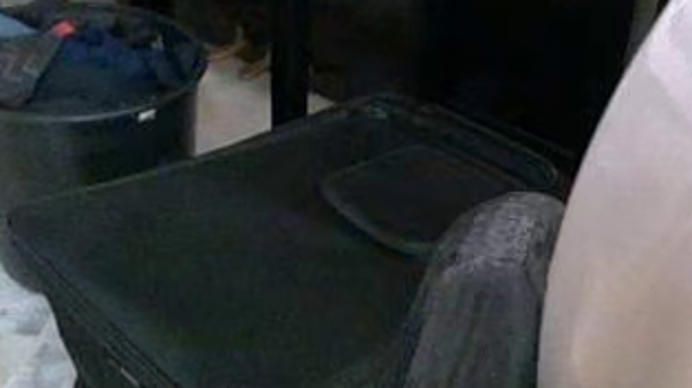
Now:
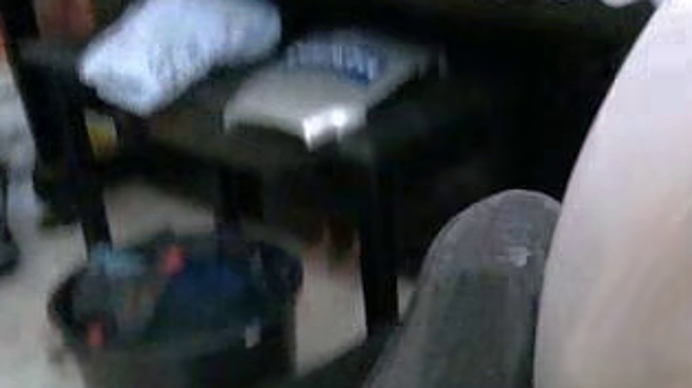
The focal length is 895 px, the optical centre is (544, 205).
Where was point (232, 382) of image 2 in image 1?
[122, 162]
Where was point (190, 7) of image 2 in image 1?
out of view
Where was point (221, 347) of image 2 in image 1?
[111, 118]
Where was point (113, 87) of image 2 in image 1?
out of view
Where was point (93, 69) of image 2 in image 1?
out of view
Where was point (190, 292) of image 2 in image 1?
[81, 63]
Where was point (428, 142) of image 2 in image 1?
out of view
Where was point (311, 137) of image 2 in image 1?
out of view
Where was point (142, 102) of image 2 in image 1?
out of view
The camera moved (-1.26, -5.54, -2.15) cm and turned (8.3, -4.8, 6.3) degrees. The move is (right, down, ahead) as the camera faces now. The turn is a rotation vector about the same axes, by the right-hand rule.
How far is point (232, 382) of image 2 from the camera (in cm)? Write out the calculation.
In image 1: (122, 162)
Lens distortion: small
Without the rotation = (122, 162) rotated by (-8.3, 4.8, -6.3) degrees = (213, 332)
Parallax in y = 332 − 382 = -50 px
Pixels from centre = 332 − 205 = 127 px
Depth = (focal length × move down − pixels from centre × move ahead) ÷ parallax = (895 × (-5.54) − 127 × (-2.15)) ÷ (-50) = (-4958.3 − (-273.05)) ÷ (-50) = -4685.25 ÷ (-50) = 93.7 cm
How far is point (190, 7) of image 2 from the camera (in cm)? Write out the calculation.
In image 1: out of view, so can't triangulate
Depth ≈ 112.1 cm
